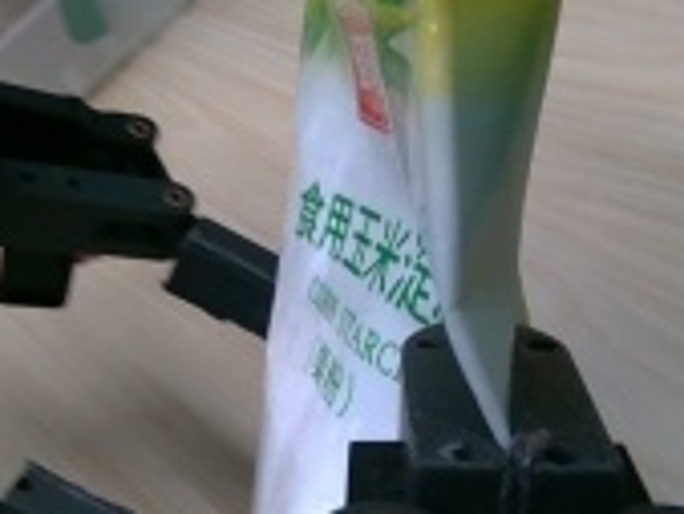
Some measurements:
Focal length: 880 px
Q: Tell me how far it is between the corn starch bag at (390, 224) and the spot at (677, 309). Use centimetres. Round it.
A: I'd say 15 centimetres.
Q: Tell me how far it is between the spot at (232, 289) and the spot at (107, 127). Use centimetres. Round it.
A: I'd say 5 centimetres.
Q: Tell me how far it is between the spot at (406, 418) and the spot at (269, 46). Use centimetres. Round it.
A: I'd say 34 centimetres.
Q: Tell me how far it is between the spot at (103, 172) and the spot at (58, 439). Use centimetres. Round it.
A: I'd say 12 centimetres.
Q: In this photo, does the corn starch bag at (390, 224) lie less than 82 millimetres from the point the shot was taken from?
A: no
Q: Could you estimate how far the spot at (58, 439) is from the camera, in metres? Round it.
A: About 0.30 metres from the camera.
